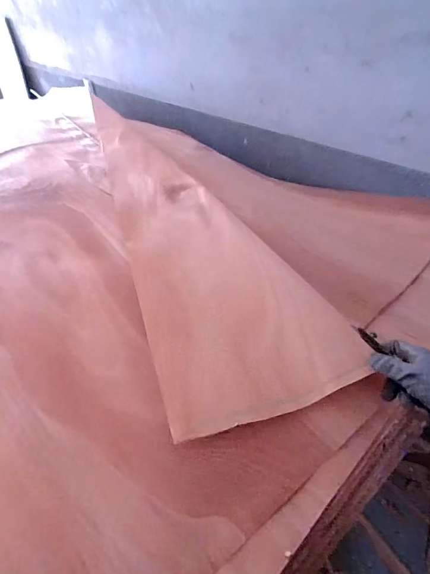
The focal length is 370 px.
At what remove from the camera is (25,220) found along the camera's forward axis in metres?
0.892

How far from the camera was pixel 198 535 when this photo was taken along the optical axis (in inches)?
17.15

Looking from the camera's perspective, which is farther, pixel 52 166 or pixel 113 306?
pixel 52 166

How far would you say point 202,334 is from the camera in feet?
1.983

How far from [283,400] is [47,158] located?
1.052m

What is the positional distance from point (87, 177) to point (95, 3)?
1137 mm

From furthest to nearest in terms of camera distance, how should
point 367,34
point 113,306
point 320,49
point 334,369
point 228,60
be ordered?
point 228,60
point 320,49
point 367,34
point 113,306
point 334,369

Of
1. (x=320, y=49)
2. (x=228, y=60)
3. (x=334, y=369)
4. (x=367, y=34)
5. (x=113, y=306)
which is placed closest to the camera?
(x=334, y=369)

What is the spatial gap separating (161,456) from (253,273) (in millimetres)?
354

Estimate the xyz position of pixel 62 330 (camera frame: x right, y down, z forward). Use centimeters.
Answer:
(-26.9, 7.7, 64.4)

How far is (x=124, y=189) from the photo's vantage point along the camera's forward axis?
0.980 m

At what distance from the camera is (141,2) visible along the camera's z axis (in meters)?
1.431

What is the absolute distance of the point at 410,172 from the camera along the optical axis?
98.4cm

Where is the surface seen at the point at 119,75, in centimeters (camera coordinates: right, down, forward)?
(-46.5, -103.4, 179.2)

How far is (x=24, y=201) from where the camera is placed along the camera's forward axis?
95.5cm

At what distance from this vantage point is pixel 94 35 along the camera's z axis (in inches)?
70.36

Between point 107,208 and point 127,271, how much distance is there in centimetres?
28.3

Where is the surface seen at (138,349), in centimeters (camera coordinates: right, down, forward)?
(-12.2, 10.1, 58.9)

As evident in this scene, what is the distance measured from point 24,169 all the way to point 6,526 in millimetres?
973

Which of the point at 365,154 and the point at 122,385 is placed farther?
the point at 365,154

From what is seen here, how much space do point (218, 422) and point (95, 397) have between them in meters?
0.196

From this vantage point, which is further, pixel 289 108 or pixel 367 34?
pixel 289 108

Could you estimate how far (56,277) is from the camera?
2.393 ft
